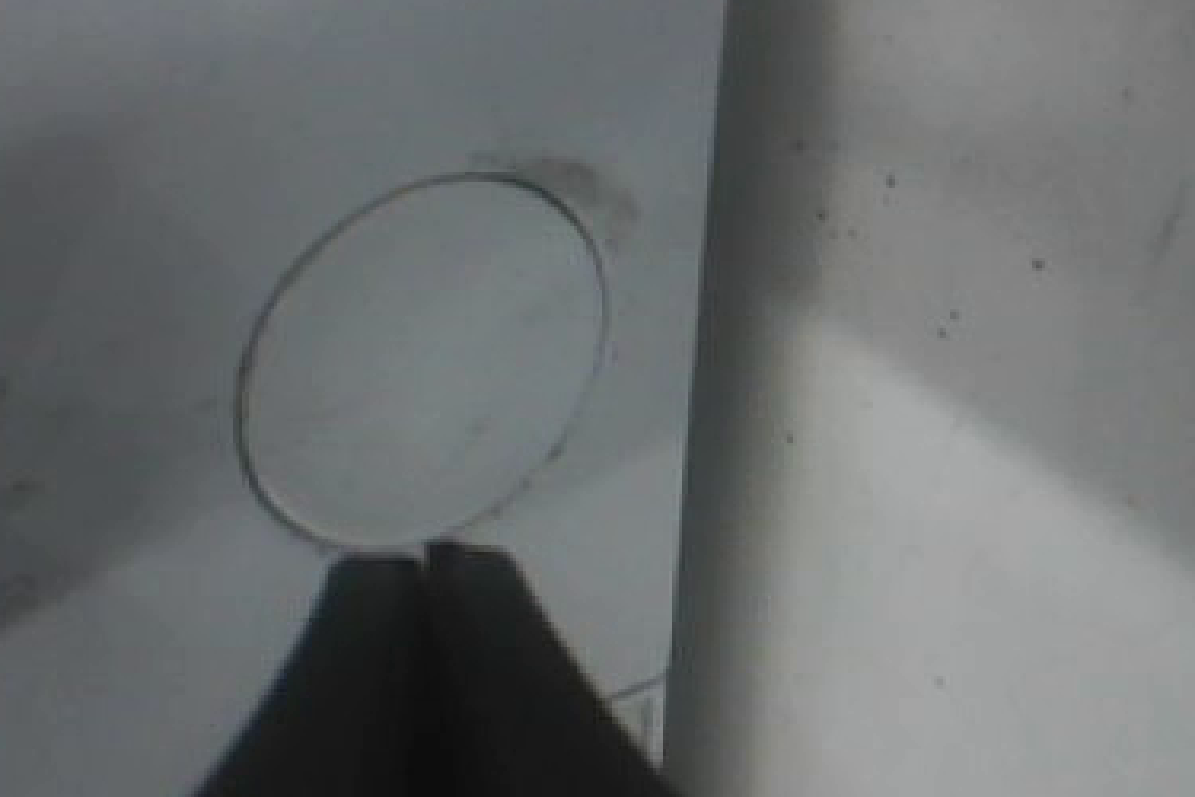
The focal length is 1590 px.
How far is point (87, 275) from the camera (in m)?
0.12
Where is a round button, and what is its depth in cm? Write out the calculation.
Pixel: (428, 365)
Opposite edges: (278, 521), (563, 204)
Size in pixels = √((563 − 278)² + (521 − 204)²) = 426 px
Actual size ≈ 3.6 cm
Distance from the camera = focal length × actual size / size in pixels = 1590 × 3.6 / 426 = 13.4 cm
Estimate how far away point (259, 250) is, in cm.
12.1
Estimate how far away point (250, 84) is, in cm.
11.5
